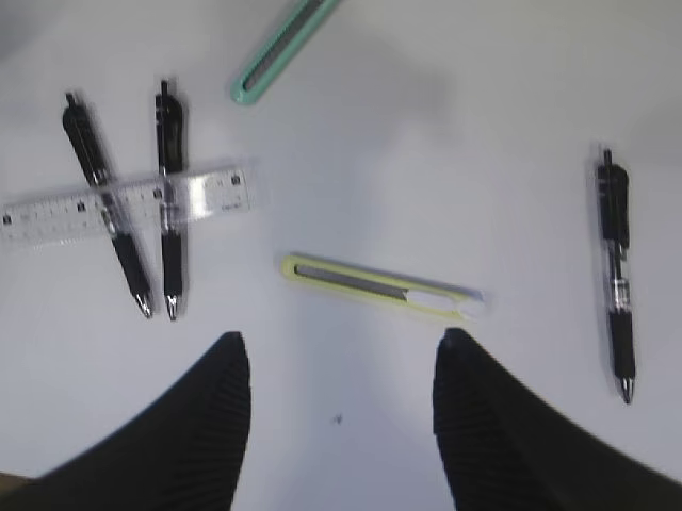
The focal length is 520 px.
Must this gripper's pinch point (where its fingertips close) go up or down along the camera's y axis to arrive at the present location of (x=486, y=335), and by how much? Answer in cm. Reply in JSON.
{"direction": "down", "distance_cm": 3.6}

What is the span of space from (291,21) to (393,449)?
0.272 metres

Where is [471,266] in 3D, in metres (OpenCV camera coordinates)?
(0.079, 0.019, 0.321)

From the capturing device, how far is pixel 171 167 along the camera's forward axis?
1.067 ft

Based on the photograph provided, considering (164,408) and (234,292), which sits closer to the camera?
(164,408)

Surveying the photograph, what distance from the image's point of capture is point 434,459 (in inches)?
13.02

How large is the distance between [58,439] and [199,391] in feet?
1.090

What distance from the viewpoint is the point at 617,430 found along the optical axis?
1.047 ft

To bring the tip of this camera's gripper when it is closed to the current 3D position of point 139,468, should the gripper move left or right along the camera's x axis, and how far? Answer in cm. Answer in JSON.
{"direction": "left", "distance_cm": 2.5}

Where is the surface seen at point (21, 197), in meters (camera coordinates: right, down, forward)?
(-0.210, -0.025, 0.345)

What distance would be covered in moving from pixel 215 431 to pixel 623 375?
291mm

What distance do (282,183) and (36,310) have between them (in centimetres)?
18.5

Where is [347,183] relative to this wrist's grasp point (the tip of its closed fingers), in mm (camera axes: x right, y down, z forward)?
(4, -58, 203)

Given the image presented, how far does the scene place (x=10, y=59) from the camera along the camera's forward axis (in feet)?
1.120

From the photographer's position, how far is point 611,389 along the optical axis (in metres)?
0.318

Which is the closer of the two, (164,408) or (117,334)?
(164,408)

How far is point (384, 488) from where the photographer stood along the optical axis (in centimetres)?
33.5

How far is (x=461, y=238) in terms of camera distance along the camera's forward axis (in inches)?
12.61

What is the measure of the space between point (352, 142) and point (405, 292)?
3.85 inches

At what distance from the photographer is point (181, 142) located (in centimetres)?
33.0

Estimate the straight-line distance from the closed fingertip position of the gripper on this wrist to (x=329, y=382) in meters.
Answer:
0.224

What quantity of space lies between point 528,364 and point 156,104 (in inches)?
10.99

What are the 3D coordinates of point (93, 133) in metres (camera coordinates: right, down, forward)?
(-0.159, -0.065, 0.335)

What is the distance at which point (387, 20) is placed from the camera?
317mm

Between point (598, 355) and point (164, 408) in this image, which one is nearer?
point (164, 408)

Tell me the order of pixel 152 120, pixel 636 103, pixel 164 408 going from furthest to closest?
pixel 152 120, pixel 636 103, pixel 164 408

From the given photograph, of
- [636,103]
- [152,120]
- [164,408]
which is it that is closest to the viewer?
[164,408]
